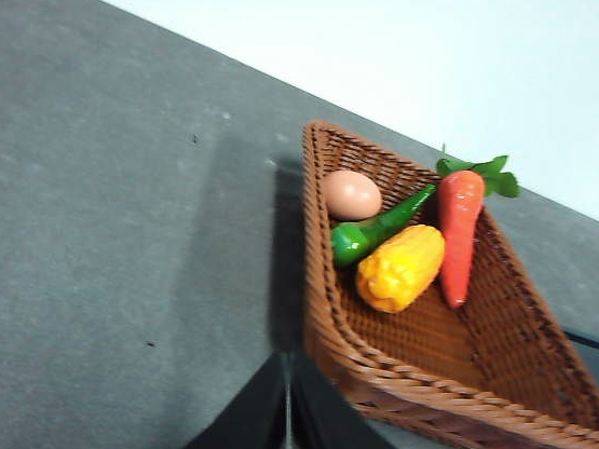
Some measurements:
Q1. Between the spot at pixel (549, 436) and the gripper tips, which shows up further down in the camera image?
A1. the spot at pixel (549, 436)

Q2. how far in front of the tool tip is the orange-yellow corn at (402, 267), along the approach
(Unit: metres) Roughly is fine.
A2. 0.20 m

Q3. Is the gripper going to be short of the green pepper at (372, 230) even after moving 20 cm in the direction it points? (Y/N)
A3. Y

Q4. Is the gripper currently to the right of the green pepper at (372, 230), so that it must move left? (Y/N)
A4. N

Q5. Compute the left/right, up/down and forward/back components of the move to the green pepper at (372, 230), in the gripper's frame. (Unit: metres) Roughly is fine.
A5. right 0.07 m / down 0.05 m / forward 0.26 m

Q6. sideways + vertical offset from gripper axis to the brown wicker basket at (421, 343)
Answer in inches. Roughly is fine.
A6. right 4 in / down 5 in

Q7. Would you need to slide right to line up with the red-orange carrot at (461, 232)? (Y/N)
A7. Y

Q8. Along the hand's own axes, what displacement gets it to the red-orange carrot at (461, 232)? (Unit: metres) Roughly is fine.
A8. right 0.15 m / down 0.07 m / forward 0.30 m

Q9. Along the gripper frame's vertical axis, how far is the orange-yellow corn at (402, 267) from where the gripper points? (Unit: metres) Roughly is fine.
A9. down 0.06 m

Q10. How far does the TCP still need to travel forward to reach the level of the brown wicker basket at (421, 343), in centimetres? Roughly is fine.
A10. 20 cm

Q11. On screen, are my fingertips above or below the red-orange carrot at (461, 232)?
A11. below

